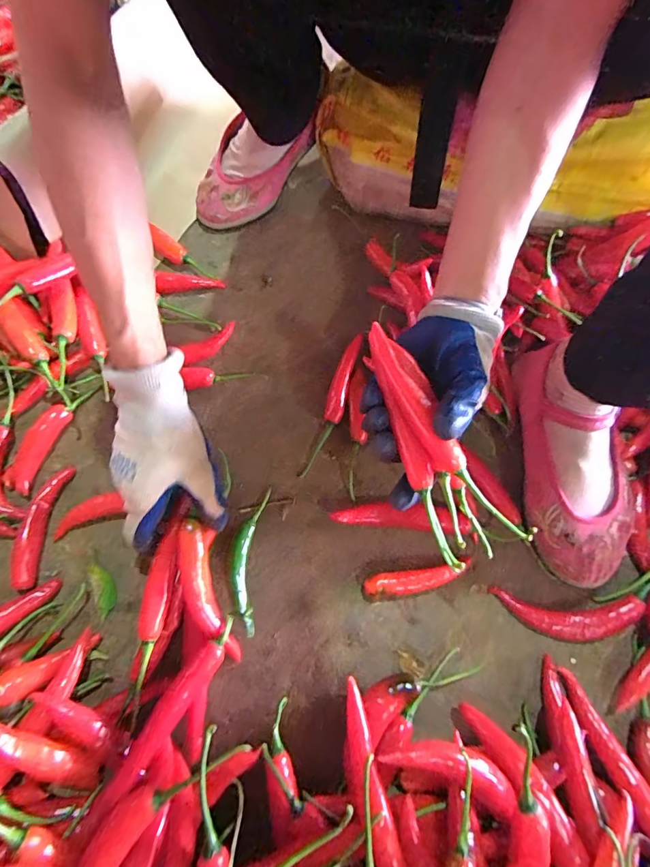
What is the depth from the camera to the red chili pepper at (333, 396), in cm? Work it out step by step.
Opposite edges: (356, 335), (306, 474)
Real span across the view ≈ 15.3 cm
Span in pixels = √((356 - 306)² + (474 - 335)²) = 148 px
Focal length ≈ 410 px
Depth = focal length · real span / span in pixels = 410 · 15.3 / 148 = 42.4 cm
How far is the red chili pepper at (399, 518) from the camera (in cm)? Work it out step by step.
Opposite edges: (330, 513), (471, 526)
Real span across the view ≈ 13.1 cm
Span in pixels = √((471 - 330)² + (526 - 513)²) = 142 px
Depth = focal length · real span / span in pixels = 410 · 13.1 / 142 = 37.8 cm
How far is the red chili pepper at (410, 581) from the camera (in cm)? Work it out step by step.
Opposite edges: (362, 589), (466, 570)
Real span across the view ≈ 9.3 cm
Span in pixels = √((466 - 362)² + (589 - 570)²) = 106 px
Depth = focal length · real span / span in pixels = 410 · 9.3 / 106 = 36.0 cm
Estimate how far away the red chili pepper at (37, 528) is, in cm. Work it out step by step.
Opposite edges: (64, 468), (20, 593)
Real span across the view ≈ 12.3 cm
Span in pixels = √((64 - 20)² + (593 - 468)²) = 133 px
Depth = focal length · real span / span in pixels = 410 · 12.3 / 133 = 37.9 cm
